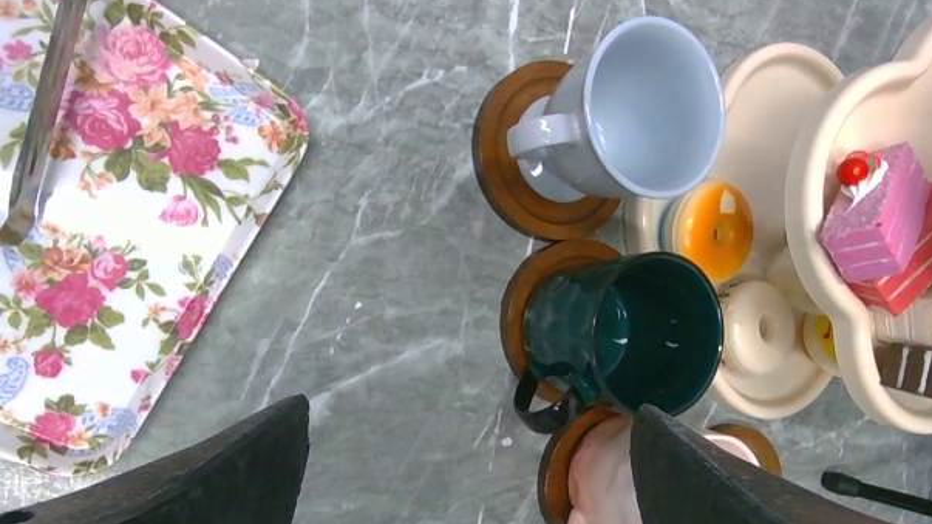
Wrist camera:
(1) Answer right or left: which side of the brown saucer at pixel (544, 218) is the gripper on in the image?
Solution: left
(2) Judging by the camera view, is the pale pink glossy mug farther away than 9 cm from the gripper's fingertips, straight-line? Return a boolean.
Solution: true
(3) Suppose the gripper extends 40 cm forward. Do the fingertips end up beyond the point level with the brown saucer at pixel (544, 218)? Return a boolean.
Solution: true
